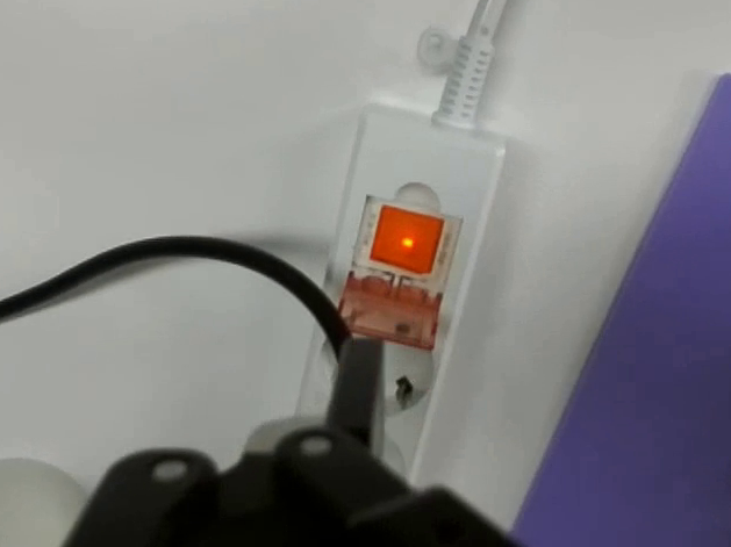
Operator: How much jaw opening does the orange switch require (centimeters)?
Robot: 2.2 cm
